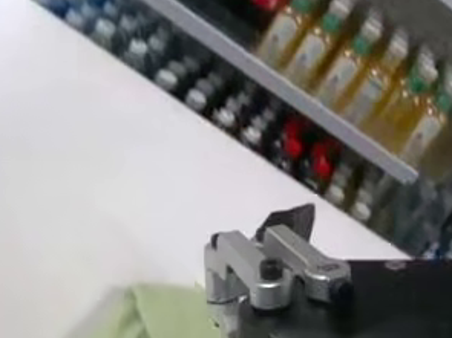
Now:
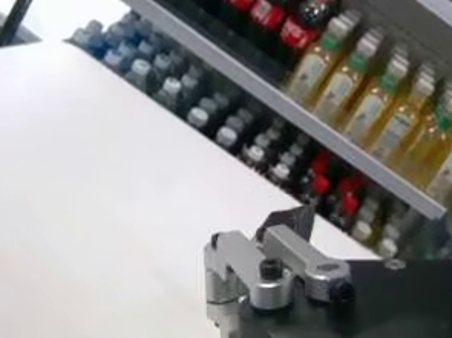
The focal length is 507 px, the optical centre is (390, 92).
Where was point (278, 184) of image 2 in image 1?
[249, 147]
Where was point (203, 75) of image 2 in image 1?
[171, 38]
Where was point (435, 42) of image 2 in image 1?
[411, 6]
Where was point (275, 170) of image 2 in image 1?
[246, 134]
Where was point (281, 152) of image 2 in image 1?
[252, 115]
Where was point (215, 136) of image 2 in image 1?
[184, 99]
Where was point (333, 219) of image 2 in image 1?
[306, 183]
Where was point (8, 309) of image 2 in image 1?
out of view
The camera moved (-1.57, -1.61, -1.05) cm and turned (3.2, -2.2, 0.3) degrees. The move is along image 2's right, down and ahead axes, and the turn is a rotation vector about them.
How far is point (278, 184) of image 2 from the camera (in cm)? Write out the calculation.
Same point in image 1: (249, 147)
Lens distortion: small
Without the rotation = (249, 147) rotated by (-3.2, 2.2, -0.3) degrees = (269, 176)
Shift in x = 269 − 278 = -9 px, too small to triangulate
Estimated depth ≈ 111.2 cm
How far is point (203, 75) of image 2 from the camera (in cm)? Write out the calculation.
Same point in image 1: (171, 38)
Lens distortion: small
Without the rotation = (171, 38) rotated by (-3.2, 2.2, -0.3) degrees = (194, 68)
Shift in x = 194 − 203 = -9 px, too small to triangulate
Estimated depth ≈ 120.7 cm
